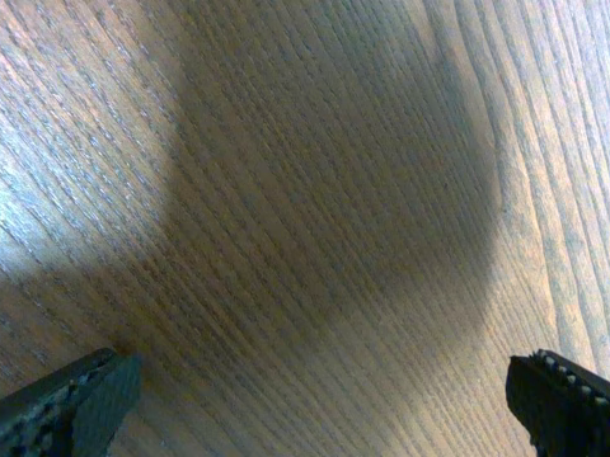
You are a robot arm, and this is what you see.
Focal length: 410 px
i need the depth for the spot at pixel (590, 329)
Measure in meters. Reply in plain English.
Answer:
The z-distance from the camera to the spot at pixel (590, 329) is 0.196 m.
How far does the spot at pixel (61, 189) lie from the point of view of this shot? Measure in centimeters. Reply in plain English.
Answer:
The spot at pixel (61, 189) has a depth from the camera of 9.3 cm.
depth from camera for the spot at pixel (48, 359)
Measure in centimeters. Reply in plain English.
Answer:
Along the camera's viewing axis, the spot at pixel (48, 359) is 9.6 cm out.
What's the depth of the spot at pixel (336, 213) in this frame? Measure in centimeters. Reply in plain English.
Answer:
Measured from the camera, the spot at pixel (336, 213) is 12.5 cm away.
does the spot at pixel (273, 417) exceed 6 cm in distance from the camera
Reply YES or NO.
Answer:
YES
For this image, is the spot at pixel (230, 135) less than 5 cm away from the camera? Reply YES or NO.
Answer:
NO
